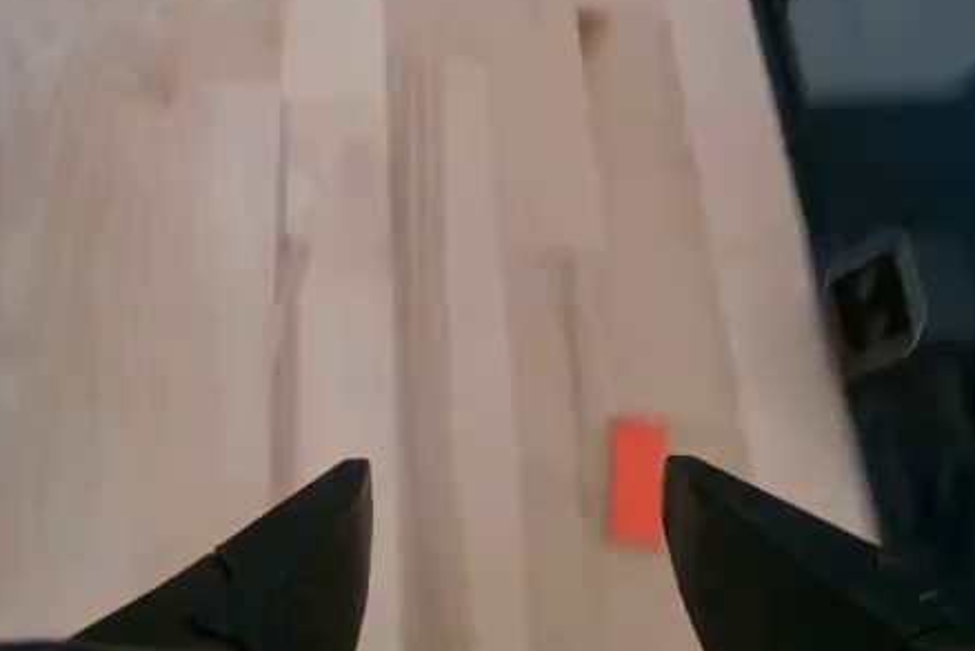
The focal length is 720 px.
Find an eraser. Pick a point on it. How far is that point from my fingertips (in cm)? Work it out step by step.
Where the fingertips would meet: pixel (512, 482), depth ≈ 11.0 cm
Eraser: pixel (636, 478), depth ≈ 27.1 cm
Forward = object depth − fingertip depth = 27.1 − 11.0 = 16.1 cm
Right of the fingertips ≈ 6.2 cm
Down from the fingertips ≈ 2.7 cm
Total distance = √(forward² + right² + down²) = √(16.1² + 6.2² + 2.7²) = 17.5 cm
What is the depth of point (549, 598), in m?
0.259
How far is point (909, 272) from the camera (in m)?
0.262
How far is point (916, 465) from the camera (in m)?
0.284
